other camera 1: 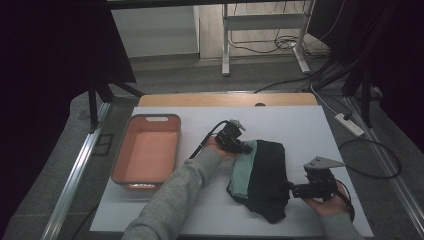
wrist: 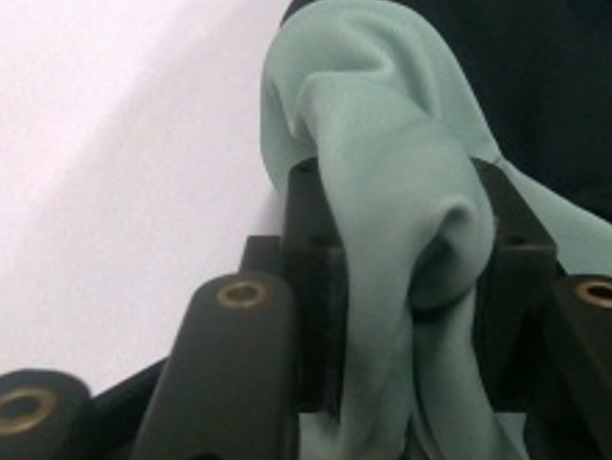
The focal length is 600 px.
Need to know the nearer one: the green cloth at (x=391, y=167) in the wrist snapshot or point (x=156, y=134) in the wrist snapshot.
the green cloth at (x=391, y=167) in the wrist snapshot
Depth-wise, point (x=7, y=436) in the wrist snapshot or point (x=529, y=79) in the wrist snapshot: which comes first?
point (x=7, y=436) in the wrist snapshot
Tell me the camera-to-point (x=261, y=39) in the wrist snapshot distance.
17.1 centimetres
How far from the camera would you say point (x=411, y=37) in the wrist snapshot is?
11.7 centimetres
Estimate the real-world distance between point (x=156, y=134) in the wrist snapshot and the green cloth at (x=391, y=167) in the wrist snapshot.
8.1 centimetres
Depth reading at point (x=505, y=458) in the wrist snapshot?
9.1 centimetres
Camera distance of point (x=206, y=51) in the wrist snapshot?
16.5 centimetres
